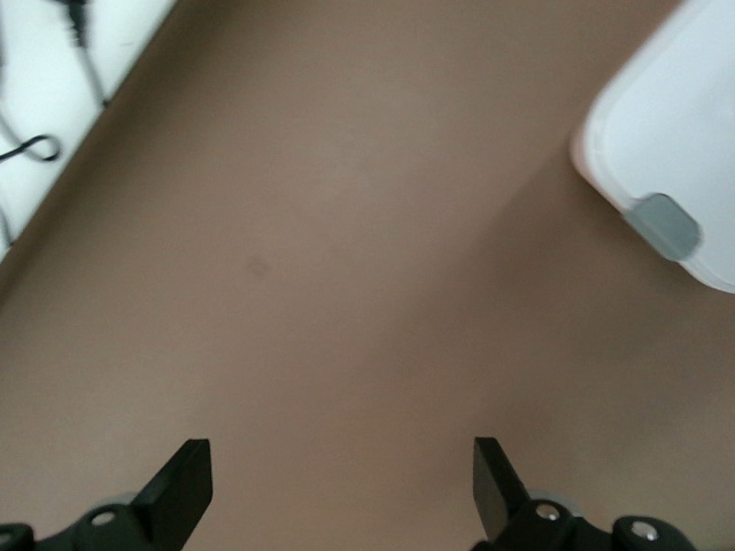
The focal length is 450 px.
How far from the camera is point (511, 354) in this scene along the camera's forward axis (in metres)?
0.492

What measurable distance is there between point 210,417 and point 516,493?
0.477 meters

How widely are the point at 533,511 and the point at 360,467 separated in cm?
45.3

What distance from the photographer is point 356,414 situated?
20.11 inches

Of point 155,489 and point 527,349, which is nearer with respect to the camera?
point 155,489

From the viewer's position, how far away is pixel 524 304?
0.483 m

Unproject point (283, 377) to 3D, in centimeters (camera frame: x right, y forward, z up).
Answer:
(-10.1, 50.9, -11.1)

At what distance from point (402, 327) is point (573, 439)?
0.765 ft

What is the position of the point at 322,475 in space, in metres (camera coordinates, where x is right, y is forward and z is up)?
(-0.058, 0.529, -0.233)

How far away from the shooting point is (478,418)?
1.655ft

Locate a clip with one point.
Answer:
[667, 224]

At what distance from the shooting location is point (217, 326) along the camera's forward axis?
50.6 cm

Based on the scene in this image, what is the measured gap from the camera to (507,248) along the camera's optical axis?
474mm

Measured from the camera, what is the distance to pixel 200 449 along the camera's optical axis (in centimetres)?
14.5

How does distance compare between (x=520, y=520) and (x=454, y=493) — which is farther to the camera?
(x=454, y=493)

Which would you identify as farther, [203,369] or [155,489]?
[203,369]

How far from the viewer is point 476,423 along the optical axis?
0.505 meters

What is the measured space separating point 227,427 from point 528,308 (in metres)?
0.371
